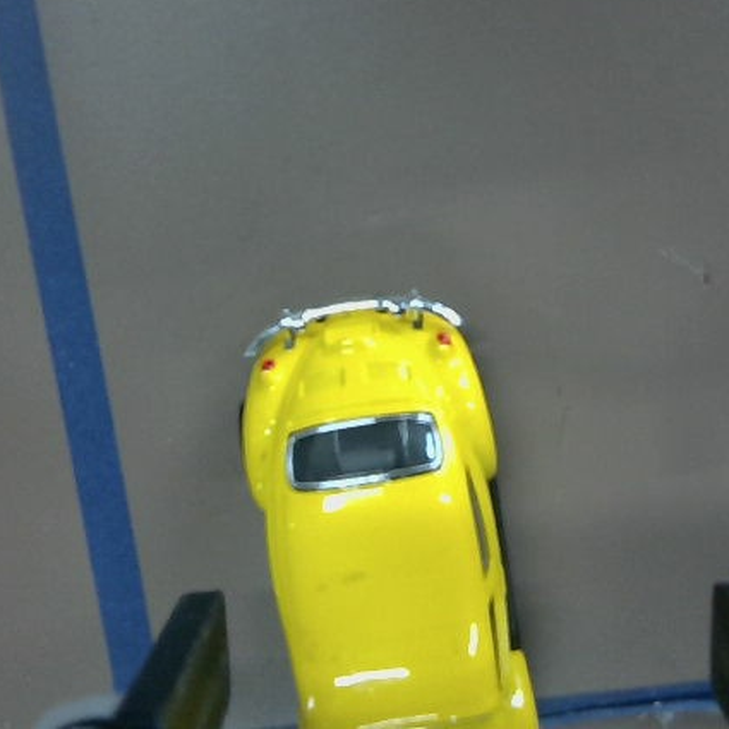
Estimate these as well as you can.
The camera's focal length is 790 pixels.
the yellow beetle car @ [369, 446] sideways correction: Left: 18 mm
